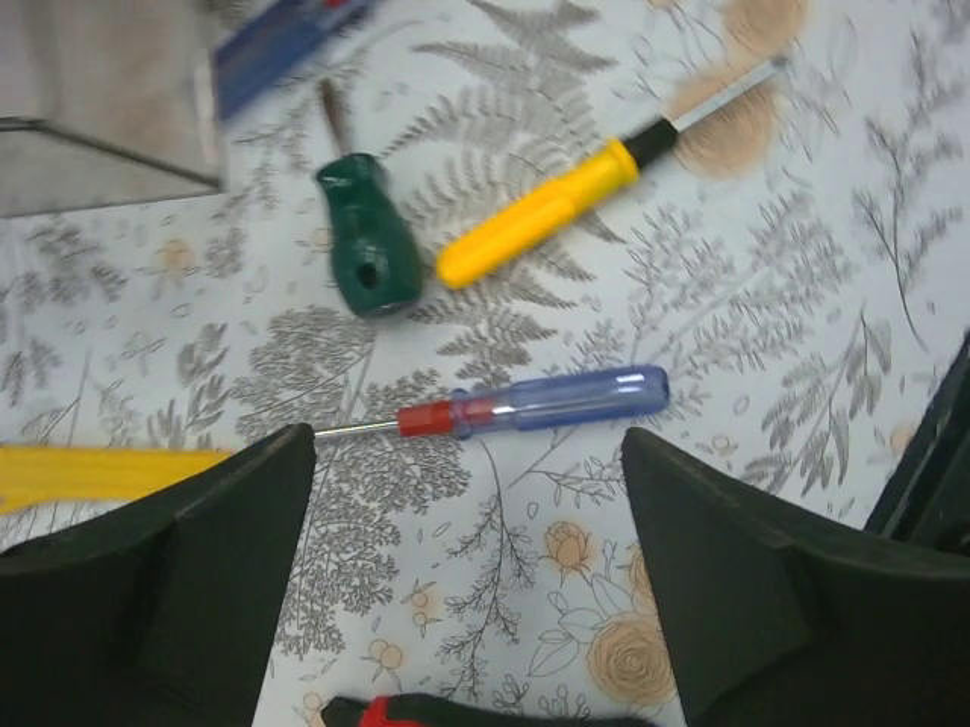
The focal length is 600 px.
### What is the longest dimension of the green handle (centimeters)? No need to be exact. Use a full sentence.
Tip to tip, the green handle measures about 6 centimetres.

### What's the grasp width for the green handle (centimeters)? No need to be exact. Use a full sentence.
Width-wise, the green handle comes in at 3 centimetres.

